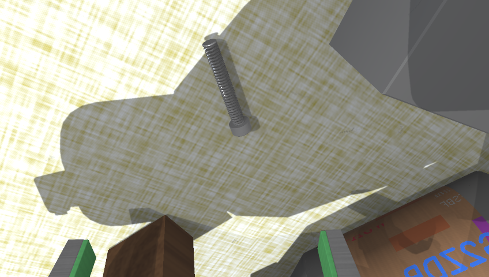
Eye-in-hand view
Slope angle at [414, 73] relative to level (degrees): 0
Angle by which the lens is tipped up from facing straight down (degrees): 34
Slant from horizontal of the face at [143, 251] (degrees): 90
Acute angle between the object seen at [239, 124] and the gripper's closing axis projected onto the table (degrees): 74
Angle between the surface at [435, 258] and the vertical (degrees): 22
